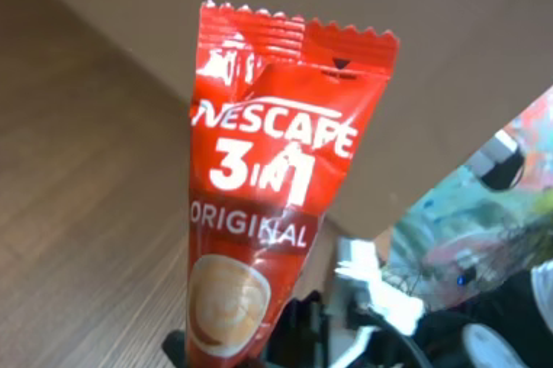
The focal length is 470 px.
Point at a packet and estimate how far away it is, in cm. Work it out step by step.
Pixel: (293, 73)
Edges: (237, 363), (301, 18)
Apparent size = √((301 - 237)² + (363 - 18)²) = 351 px
Physical size ≈ 6.0 cm
Depth = focal length × physical size / apparent size = 470 × 6.0 / 351 = 8.0 cm
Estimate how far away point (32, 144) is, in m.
0.584
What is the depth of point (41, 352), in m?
0.433
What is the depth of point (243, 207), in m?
0.081
